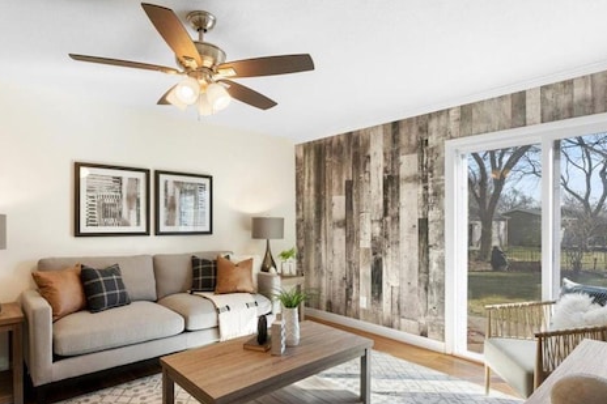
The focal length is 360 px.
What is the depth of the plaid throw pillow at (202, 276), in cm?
374.6
